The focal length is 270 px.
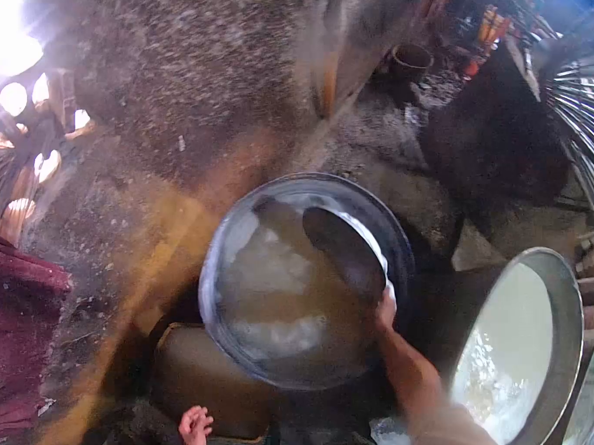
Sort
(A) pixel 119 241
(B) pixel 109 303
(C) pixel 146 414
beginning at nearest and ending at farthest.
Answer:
1. (A) pixel 119 241
2. (B) pixel 109 303
3. (C) pixel 146 414

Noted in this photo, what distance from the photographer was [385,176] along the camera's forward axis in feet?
4.723

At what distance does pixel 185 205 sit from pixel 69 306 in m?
0.405

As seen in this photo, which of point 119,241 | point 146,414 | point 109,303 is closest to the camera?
point 119,241

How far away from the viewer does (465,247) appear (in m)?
1.243

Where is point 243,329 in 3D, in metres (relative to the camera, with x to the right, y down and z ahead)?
(-0.160, 0.320, 0.753)

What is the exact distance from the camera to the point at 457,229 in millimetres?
1286

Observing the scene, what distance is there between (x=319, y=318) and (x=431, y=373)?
415 millimetres

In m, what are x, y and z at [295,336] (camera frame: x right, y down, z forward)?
(-0.001, 0.329, 0.733)

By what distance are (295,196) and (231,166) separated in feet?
0.698

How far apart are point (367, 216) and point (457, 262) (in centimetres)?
80.8

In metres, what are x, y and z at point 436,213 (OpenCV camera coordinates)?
(0.780, -0.061, 1.359)

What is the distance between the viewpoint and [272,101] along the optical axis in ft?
2.439

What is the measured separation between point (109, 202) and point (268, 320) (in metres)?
0.567

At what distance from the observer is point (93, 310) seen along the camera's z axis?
0.509 meters

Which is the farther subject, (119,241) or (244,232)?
(244,232)

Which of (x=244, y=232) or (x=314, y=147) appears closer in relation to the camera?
(x=244, y=232)

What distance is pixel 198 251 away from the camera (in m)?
0.904

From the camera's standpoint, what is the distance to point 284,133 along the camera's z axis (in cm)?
97.8

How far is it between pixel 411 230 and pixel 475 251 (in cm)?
38.9

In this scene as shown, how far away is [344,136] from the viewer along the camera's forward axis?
1.447m

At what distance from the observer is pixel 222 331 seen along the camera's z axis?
69.7cm
